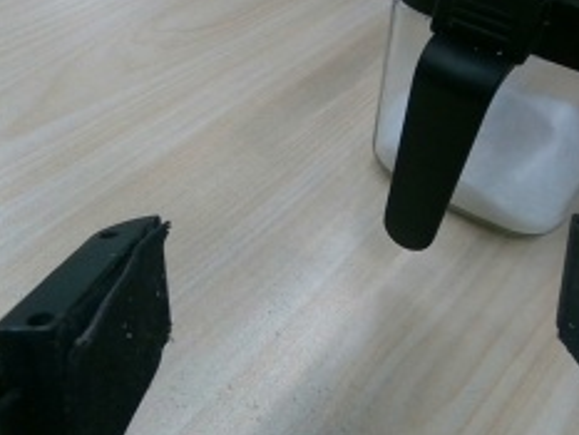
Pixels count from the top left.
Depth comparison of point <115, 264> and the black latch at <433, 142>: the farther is the black latch at <433, 142>.
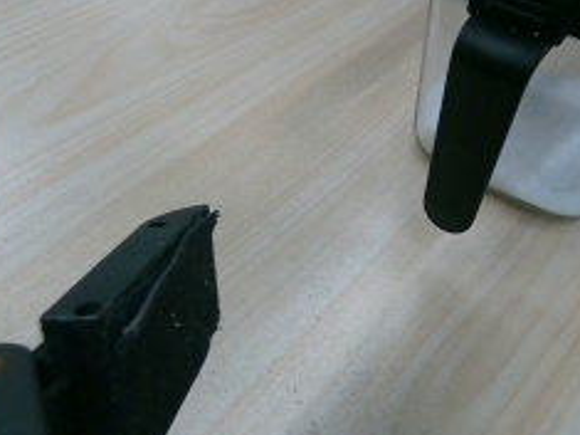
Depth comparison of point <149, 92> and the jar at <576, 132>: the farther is point <149, 92>.
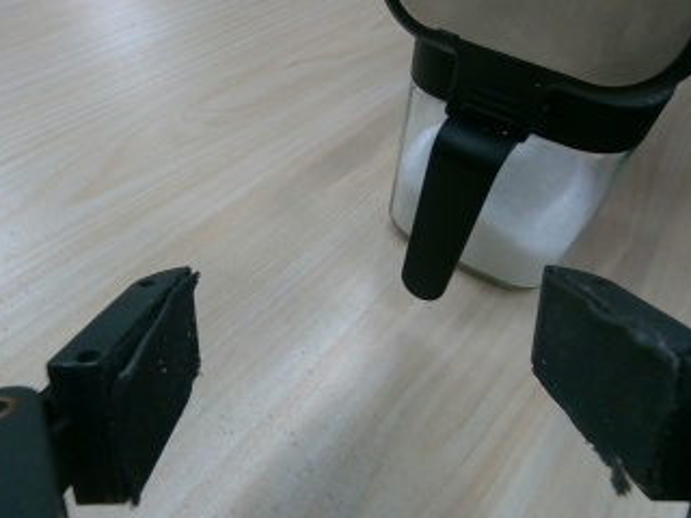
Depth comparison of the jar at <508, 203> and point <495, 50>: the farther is the jar at <508, 203>.
